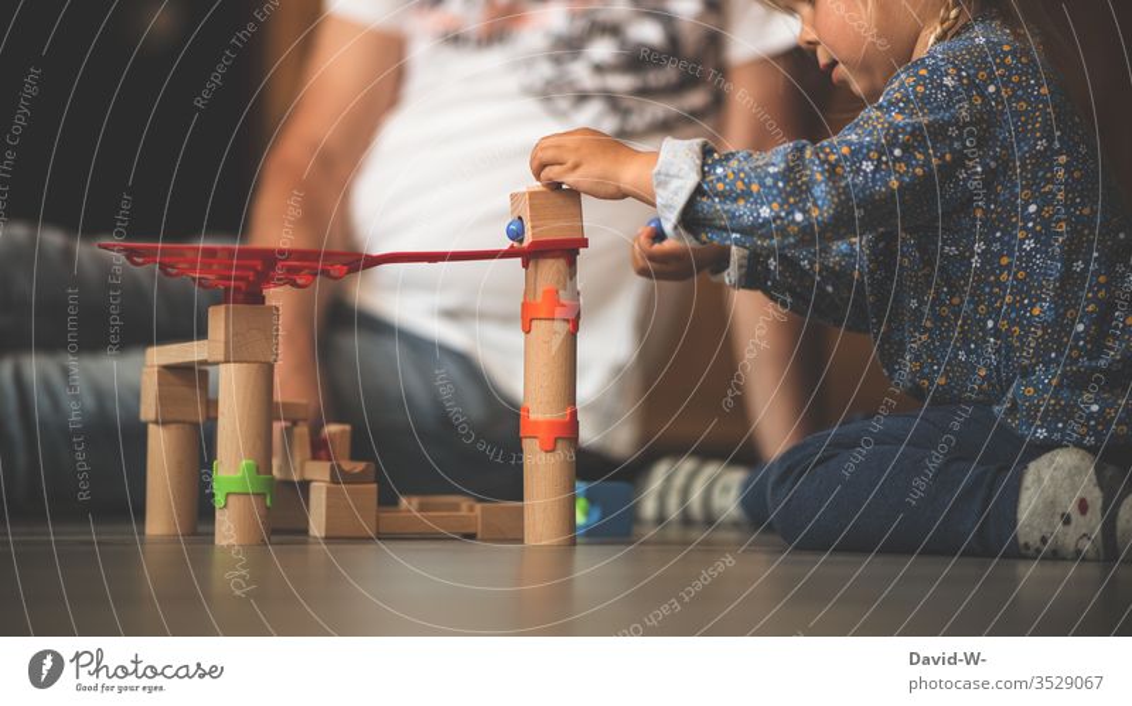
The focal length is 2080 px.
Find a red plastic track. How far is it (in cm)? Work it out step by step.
Pixel: (302, 263)
Edge pixels: (102, 246), (586, 242)
Size in pixels = sqrt((586 - 102)**2 + (246 - 242)**2) = 484 px
True size ~ 33.9 cm
Depth = focal length * true size / size in pixels = 2080 * 33.9 / 484 = 145.7 cm
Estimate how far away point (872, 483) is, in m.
1.529
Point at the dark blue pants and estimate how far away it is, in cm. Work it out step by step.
Pixel: (899, 484)
Edge pixels: (743, 498), (1049, 447)
Size in pixels = sqrt((1049 - 743)**2 + (498 - 447)**2) = 310 px
True size ~ 22.8 cm
Depth = focal length * true size / size in pixels = 2080 * 22.8 / 310 = 153.0 cm
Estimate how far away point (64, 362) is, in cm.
206.1
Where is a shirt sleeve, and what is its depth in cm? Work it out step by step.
Pixel: (831, 187)
Edge pixels: (689, 244), (992, 116)
Size in pixels = sqrt((992 - 689)**2 + (244 - 116)**2) = 329 px
True size ~ 22.5 cm
Depth = focal length * true size / size in pixels = 2080 * 22.5 / 329 = 142.2 cm
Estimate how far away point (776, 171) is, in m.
1.409
